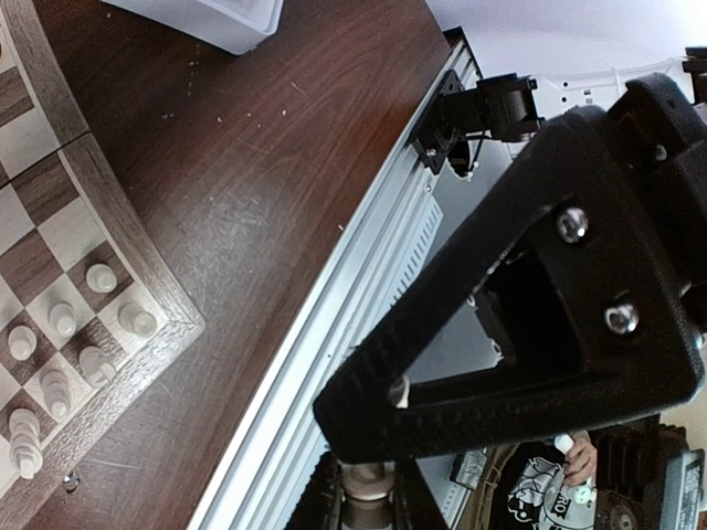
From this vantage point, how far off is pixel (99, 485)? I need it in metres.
0.179 metres

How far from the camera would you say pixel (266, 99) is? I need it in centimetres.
28.0 centimetres

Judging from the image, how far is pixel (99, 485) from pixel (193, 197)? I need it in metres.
0.213 metres

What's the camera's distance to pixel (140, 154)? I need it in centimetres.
20.6 centimetres

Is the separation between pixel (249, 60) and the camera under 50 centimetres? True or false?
True

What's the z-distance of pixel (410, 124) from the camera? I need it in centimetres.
44.1 centimetres

